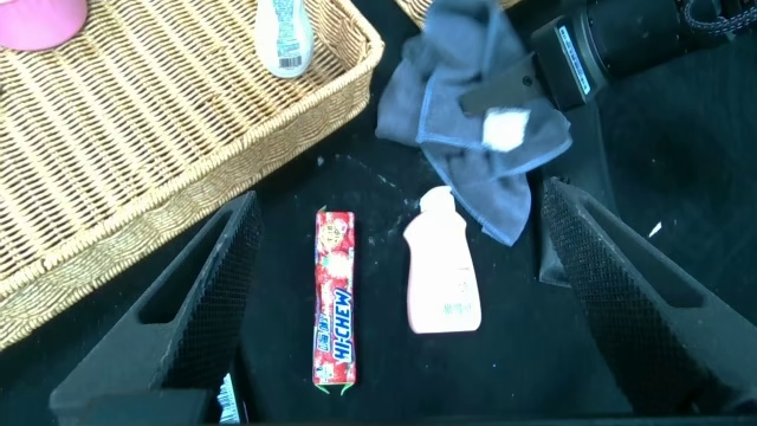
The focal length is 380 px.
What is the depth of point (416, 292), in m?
0.283
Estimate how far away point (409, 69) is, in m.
0.342
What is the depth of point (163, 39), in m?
0.340
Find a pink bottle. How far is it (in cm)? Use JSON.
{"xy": [440, 278], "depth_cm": 28.5}
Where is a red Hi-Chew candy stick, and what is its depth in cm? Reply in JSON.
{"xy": [335, 298], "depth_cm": 27.9}
